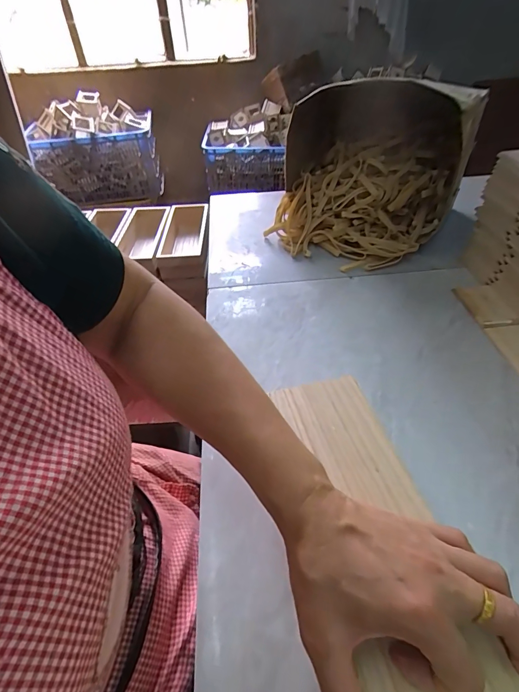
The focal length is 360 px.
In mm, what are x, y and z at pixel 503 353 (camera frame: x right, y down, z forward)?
(333, 10, 495)

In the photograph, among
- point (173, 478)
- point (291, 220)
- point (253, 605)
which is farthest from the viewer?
point (291, 220)

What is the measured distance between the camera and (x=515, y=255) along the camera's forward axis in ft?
1.762

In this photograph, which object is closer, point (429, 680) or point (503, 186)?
point (429, 680)

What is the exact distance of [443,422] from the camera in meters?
0.414

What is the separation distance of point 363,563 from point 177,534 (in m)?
0.223

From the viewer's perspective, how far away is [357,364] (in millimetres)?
481

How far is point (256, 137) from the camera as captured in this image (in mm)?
1824

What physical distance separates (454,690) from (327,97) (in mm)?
755

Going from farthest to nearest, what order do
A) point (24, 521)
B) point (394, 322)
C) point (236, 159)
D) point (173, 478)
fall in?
1. point (236, 159)
2. point (394, 322)
3. point (173, 478)
4. point (24, 521)

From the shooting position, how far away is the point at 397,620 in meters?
0.195

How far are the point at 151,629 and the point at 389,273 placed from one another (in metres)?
0.591

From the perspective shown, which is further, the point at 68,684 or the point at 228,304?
the point at 228,304

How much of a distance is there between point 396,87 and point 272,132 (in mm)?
1515

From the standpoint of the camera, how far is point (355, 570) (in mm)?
209

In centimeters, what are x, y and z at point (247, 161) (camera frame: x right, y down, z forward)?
(-6.1, -94.9, 187.2)

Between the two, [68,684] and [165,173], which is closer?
[68,684]

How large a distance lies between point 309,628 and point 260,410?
13.1 centimetres

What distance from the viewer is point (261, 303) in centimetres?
58.8

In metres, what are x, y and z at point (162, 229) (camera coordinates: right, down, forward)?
(-0.289, -0.346, 1.083)

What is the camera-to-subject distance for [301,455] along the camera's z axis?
253 millimetres

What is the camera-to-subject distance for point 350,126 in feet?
2.304

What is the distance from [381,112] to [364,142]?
74mm
